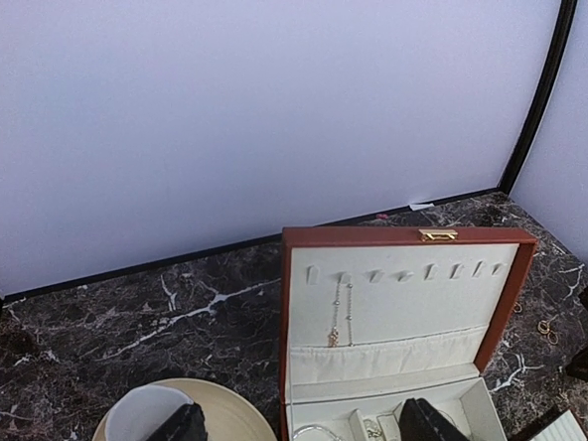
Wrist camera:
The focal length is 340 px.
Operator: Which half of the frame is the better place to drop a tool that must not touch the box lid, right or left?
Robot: left
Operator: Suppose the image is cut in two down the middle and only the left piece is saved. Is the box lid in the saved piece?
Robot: no
